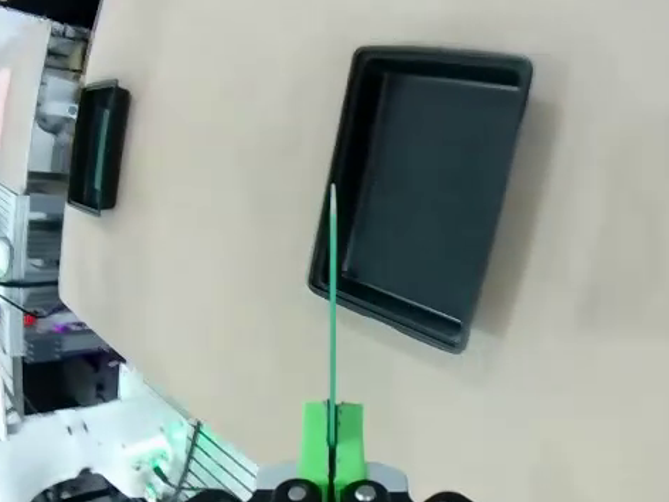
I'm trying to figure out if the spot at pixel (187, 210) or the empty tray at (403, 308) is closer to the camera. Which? The empty tray at (403, 308)
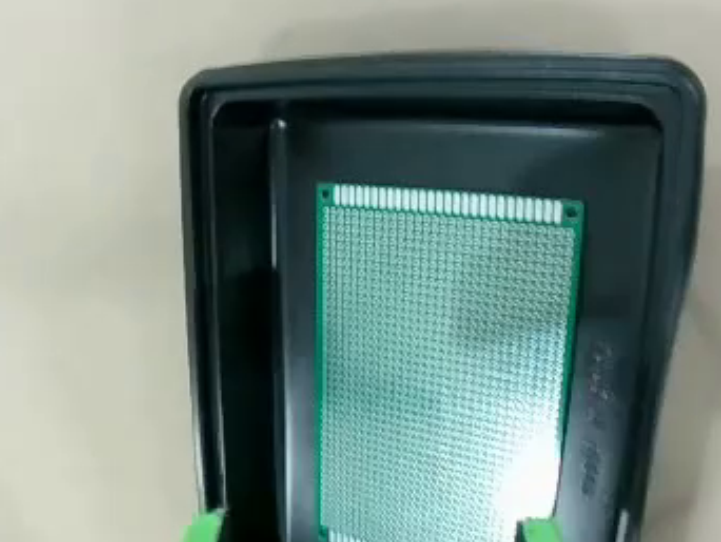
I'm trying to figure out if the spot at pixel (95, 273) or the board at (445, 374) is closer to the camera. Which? The board at (445, 374)
